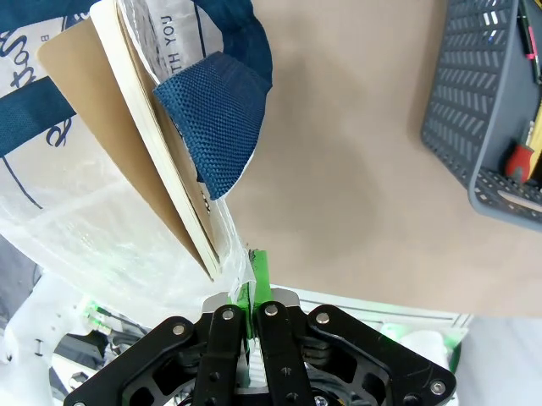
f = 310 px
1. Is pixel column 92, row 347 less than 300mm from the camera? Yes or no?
No.
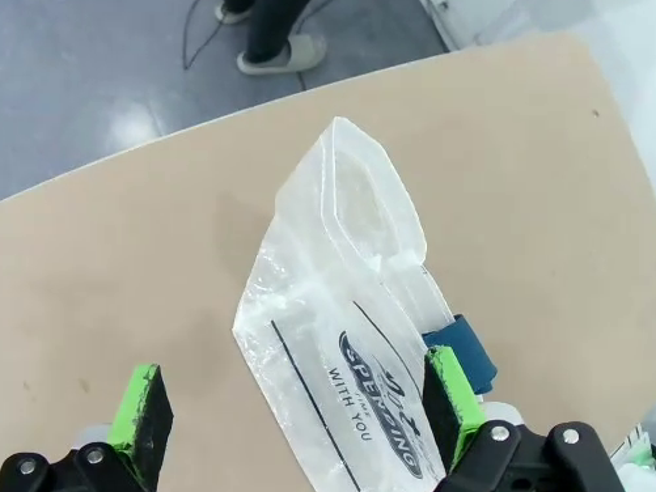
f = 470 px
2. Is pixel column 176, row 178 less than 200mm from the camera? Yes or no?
No.
